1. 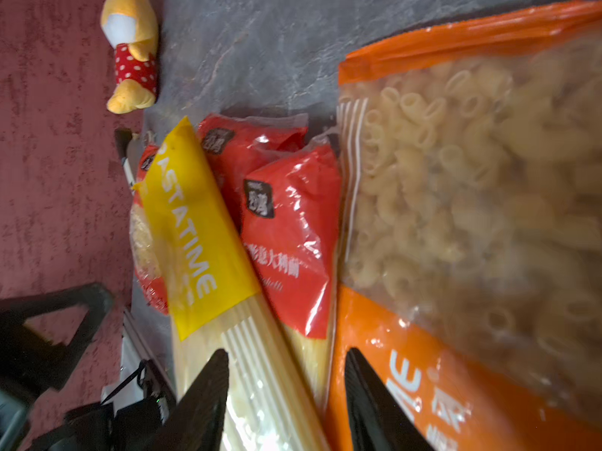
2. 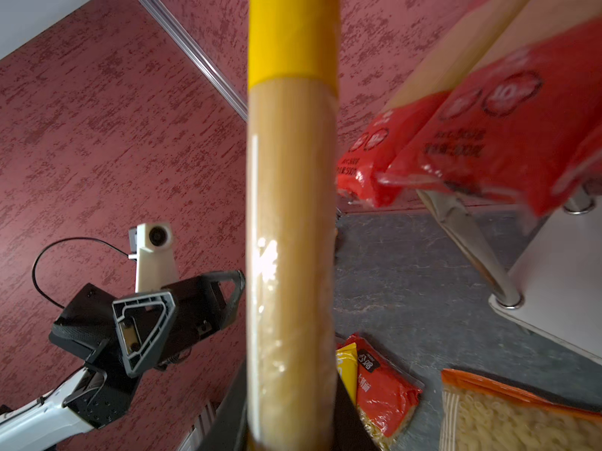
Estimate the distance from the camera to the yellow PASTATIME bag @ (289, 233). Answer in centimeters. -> ~5.0 cm
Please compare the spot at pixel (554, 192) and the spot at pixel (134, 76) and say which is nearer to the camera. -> The spot at pixel (554, 192)
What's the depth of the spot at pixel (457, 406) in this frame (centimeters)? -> ~35.1 cm
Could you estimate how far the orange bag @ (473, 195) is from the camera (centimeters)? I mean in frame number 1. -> ~10.5 cm
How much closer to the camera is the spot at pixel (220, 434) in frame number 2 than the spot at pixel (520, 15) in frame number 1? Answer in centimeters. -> 4.2 cm
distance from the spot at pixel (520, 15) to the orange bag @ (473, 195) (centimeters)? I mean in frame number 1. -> ~6.7 cm
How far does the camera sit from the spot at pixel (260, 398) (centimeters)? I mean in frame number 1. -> ~15.2 cm
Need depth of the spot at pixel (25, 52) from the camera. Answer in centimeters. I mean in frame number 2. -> ~54.8 cm
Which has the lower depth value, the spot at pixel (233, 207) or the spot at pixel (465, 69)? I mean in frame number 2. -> The spot at pixel (465, 69)
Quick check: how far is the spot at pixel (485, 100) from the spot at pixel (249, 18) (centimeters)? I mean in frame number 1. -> ~26.0 cm
